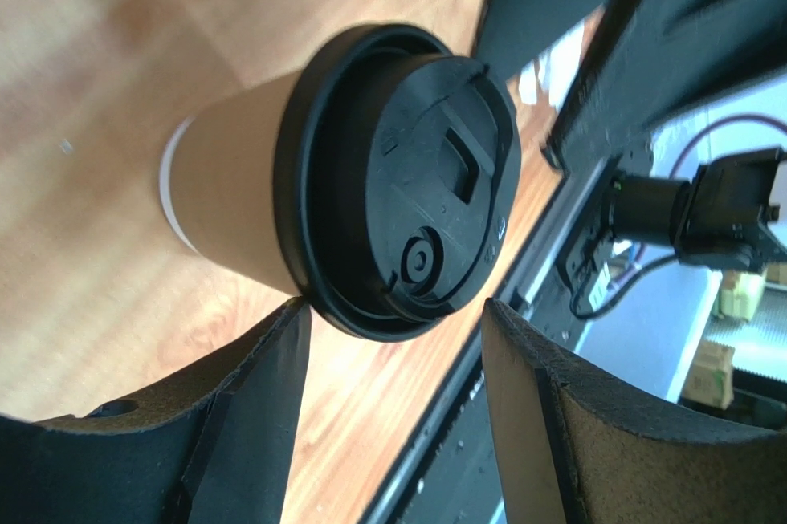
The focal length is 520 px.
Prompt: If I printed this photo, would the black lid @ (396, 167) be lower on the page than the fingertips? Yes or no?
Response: No.

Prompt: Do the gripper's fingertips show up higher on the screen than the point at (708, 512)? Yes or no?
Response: Yes.

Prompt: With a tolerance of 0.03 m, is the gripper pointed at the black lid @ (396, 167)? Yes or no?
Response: No.

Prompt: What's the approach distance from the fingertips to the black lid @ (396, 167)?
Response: ~1.3 cm.

